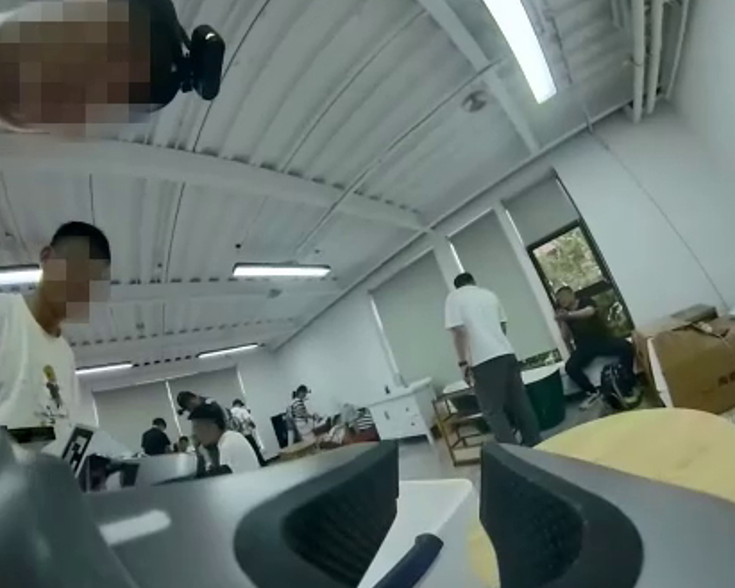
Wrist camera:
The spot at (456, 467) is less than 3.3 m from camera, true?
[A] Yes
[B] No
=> A
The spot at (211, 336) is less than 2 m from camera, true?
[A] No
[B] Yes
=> A
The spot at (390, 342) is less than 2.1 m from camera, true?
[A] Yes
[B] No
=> B
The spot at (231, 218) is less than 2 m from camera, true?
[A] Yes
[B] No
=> B
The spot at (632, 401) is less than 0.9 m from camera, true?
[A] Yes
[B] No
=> B
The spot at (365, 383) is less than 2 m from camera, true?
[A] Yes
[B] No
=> B
